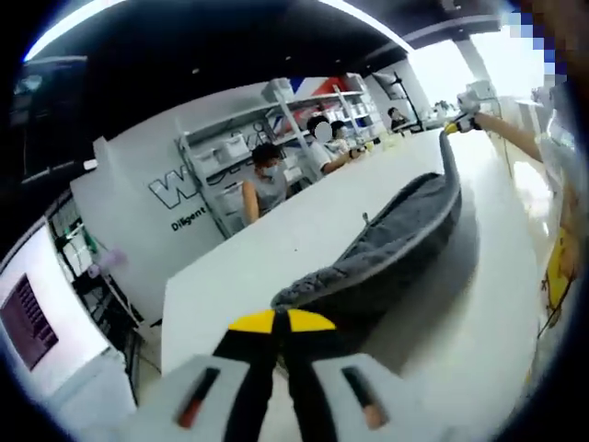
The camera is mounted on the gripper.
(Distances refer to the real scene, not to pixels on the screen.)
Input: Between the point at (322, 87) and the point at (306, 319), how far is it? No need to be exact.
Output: Roughly 5.6 m.
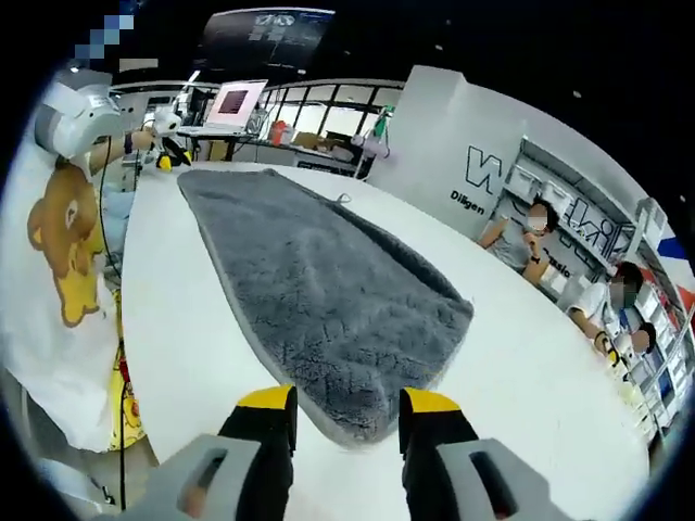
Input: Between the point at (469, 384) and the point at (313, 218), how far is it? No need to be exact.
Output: Roughly 0.4 m.
